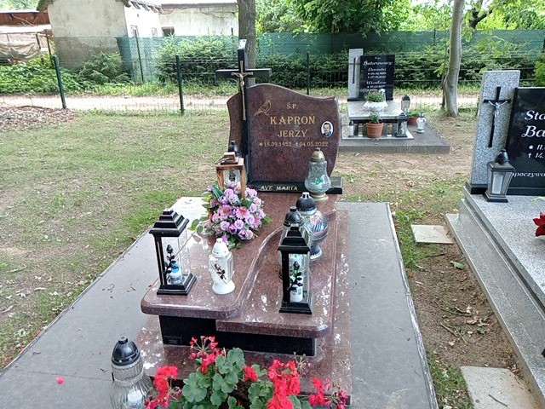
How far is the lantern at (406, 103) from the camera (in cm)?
716.1
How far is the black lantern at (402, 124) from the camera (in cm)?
574.9
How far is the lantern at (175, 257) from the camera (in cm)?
203.0
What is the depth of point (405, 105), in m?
7.087
